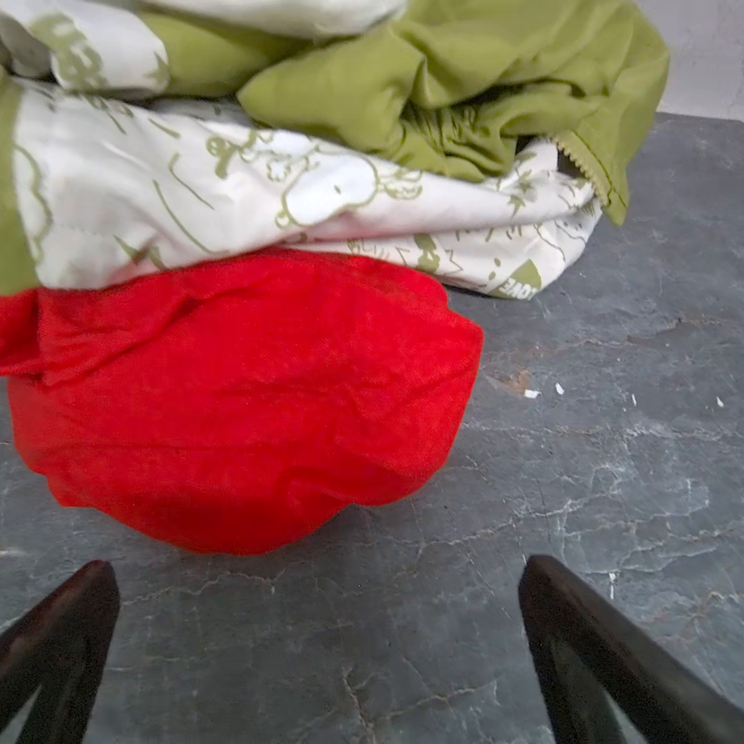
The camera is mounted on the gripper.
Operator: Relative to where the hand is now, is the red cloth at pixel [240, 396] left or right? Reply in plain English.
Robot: The lateral correction needed for the red cloth at pixel [240, 396] is to the left.
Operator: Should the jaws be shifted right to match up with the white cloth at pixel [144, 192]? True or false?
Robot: False.
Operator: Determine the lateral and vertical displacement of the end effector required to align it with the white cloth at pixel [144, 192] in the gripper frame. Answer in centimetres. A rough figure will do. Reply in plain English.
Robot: The in-plane displacement from the gripper axis to the white cloth at pixel [144, 192] amounts to 4 cm left and 8 cm up.
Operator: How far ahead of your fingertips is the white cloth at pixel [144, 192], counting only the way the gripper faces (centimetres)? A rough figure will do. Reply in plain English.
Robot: The approach depth from the fingertips to the white cloth at pixel [144, 192] is about 5 cm.
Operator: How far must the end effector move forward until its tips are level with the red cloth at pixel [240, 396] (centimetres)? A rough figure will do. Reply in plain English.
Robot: Along the tool axis, the red cloth at pixel [240, 396] sits beyond the tool tip by 4 cm.
